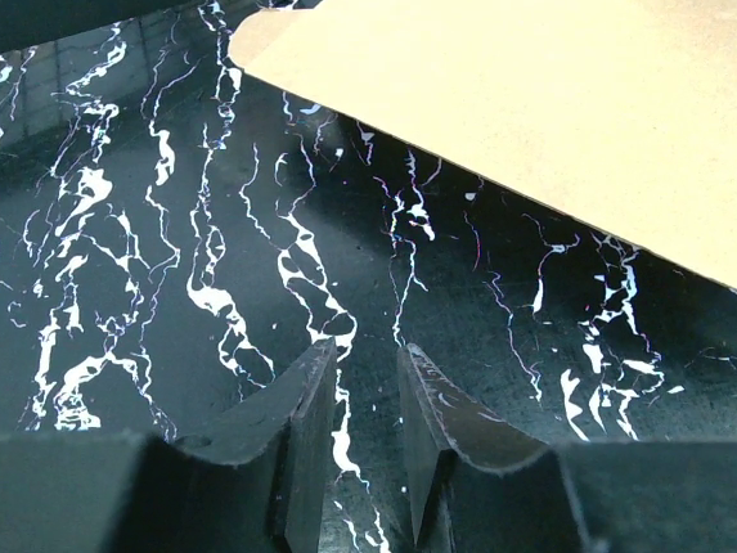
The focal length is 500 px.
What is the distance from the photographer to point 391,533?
0.679ft

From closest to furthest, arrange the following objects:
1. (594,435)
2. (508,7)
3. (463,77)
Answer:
(594,435)
(463,77)
(508,7)

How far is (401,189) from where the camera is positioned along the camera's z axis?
29.8 centimetres

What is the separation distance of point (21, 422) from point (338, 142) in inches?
9.55

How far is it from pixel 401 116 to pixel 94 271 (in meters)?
0.212

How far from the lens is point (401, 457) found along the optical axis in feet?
0.727

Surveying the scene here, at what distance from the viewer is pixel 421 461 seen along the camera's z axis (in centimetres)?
9.3

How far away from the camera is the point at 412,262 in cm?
27.1

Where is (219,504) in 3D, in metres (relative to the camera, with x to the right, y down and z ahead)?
(-0.014, 0.022, 0.047)

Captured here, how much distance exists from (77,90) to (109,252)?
0.180m

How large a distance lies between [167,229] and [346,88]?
0.150m

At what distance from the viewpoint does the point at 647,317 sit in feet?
0.767

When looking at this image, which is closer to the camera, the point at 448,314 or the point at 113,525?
the point at 113,525

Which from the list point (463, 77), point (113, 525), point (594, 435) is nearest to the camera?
point (113, 525)

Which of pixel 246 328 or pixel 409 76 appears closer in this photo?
pixel 409 76

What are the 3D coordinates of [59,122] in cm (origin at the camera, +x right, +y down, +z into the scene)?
(-23.9, -11.9, 38.9)

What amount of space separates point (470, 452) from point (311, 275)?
0.214 metres

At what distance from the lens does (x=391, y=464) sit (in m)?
0.221

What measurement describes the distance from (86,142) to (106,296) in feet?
0.474

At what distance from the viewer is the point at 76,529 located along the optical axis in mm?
30

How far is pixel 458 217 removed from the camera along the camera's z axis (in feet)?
0.921

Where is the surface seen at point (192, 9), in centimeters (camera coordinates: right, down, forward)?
(-15.2, -23.0, 43.6)

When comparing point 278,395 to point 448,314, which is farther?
point 448,314
